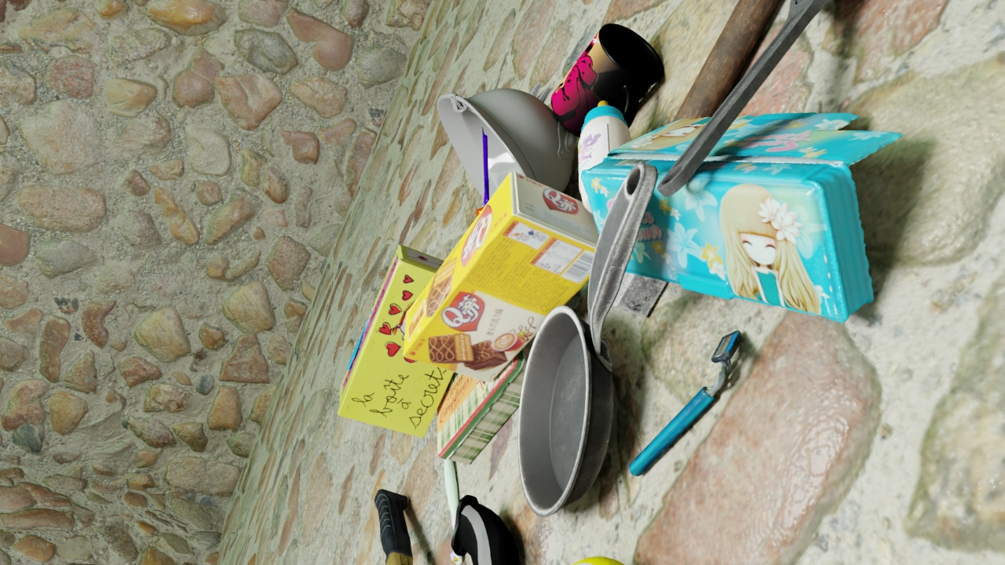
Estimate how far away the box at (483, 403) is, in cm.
86.9
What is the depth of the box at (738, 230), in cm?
51.7
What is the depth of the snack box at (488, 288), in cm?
72.0
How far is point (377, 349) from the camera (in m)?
0.873
